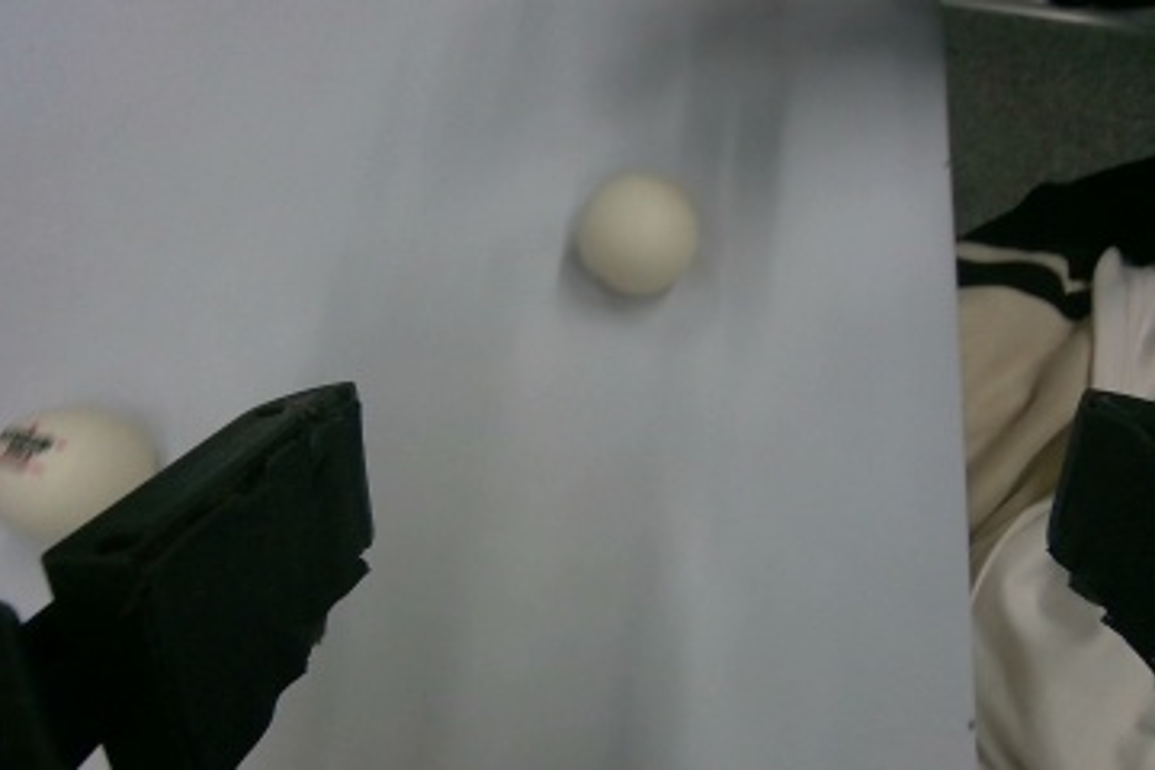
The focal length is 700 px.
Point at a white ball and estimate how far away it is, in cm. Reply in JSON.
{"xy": [636, 222], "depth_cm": 21.7}
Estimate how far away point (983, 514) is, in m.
0.269
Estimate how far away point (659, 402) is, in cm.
23.8
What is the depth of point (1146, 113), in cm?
100.7
